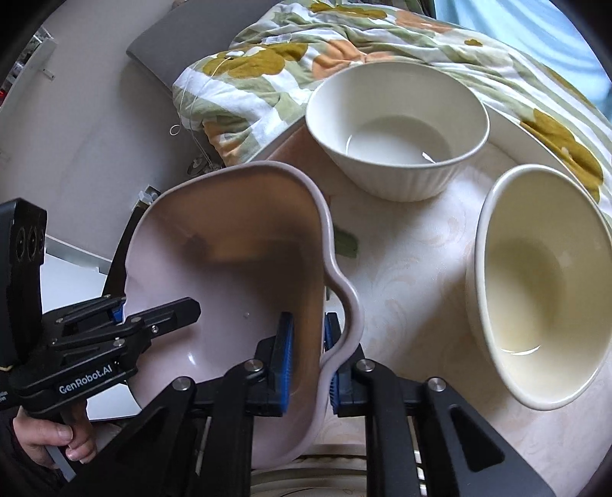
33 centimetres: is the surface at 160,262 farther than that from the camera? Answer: no
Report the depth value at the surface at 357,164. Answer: 10.3 centimetres
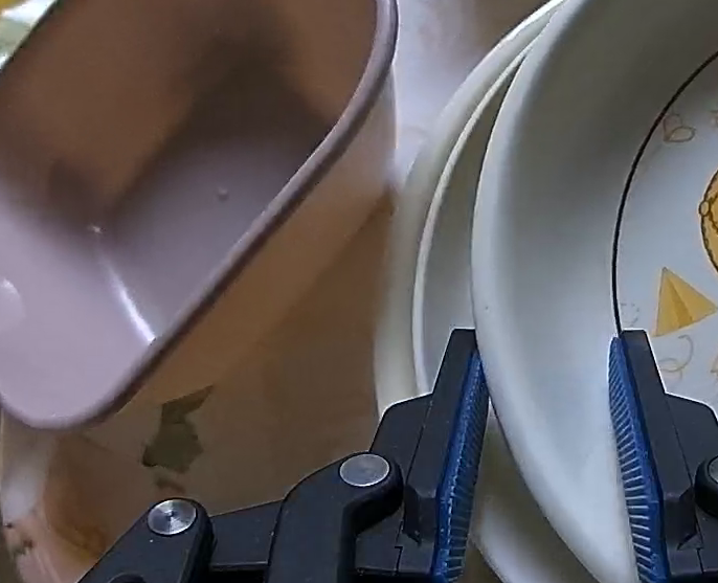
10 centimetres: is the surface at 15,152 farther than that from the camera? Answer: yes
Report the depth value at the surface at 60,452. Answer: 21.3 centimetres
